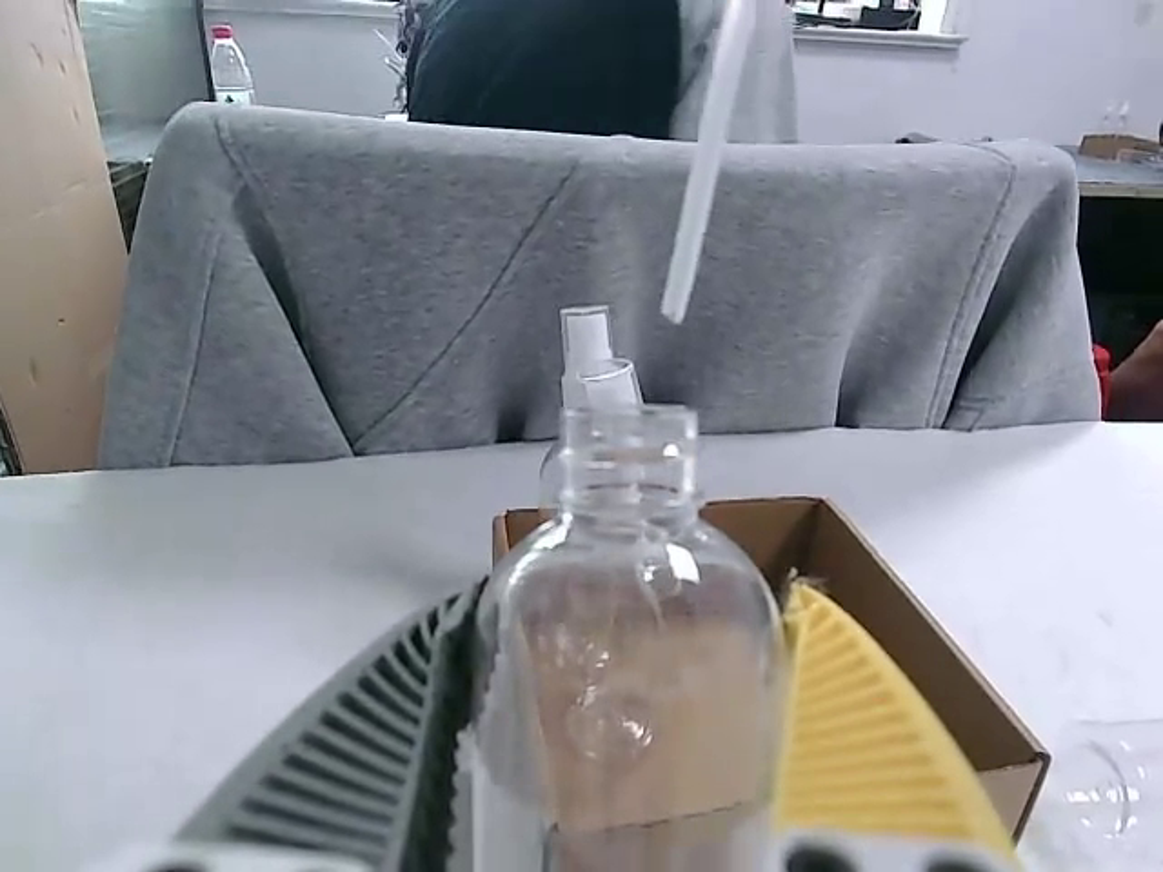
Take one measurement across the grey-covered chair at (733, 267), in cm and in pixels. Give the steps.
Physical size: about 54.7 cm
Edges: (127, 287), (1075, 257)
Size in the image = sqrt((1075 - 127)^2 + (287 - 257)^2) = 948 px
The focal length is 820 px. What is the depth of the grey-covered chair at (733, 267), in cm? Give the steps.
Distance = focal length * physical size / size in the image = 820 * 54.7 / 948 = 47.3 cm
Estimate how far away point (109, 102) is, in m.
1.493
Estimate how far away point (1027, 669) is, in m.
0.354
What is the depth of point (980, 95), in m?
2.106
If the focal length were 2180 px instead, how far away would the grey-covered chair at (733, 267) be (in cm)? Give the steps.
Distance = focal length * physical size / size in the image = 2180 * 54.7 / 948 = 125.8 cm
